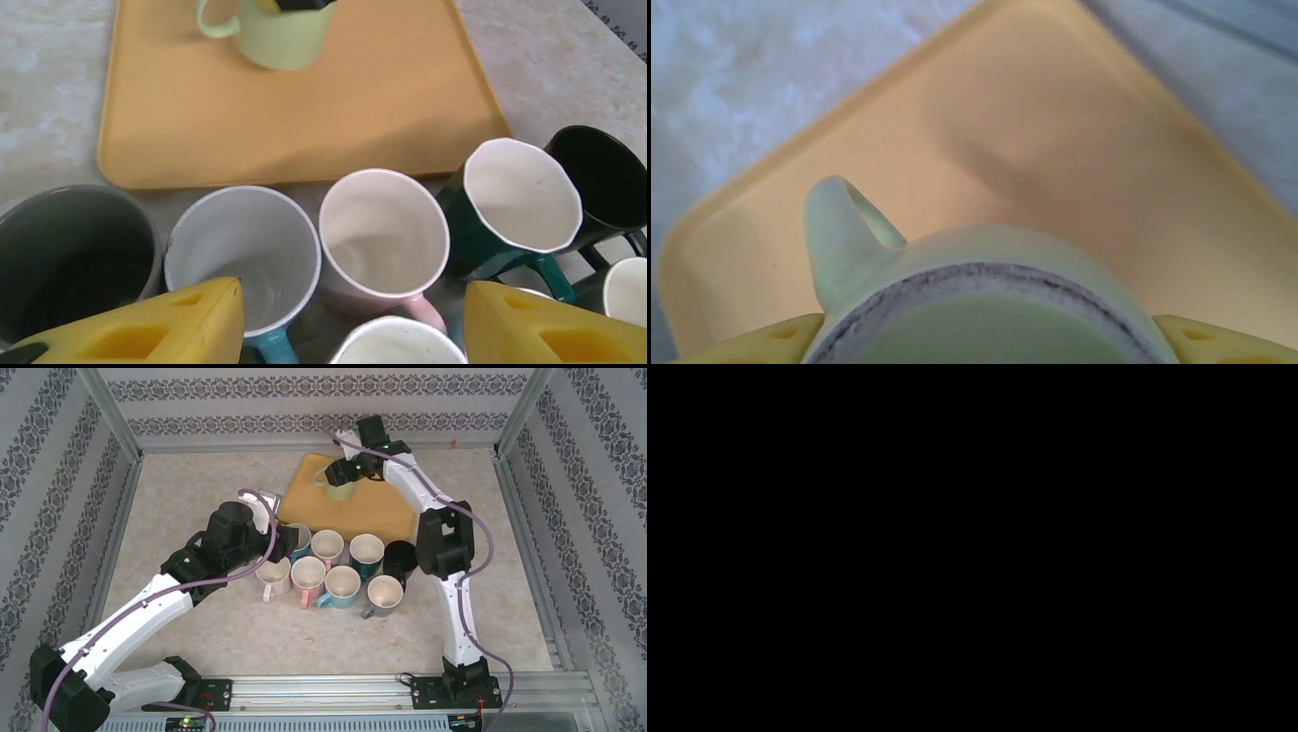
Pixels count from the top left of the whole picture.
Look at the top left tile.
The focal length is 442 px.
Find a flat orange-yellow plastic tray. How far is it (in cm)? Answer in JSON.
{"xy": [382, 103], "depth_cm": 44.7}
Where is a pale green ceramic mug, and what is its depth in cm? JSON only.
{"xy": [282, 36], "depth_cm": 36.8}
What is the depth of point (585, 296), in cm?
28.0
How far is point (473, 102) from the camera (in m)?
0.477
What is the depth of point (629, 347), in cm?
6.4
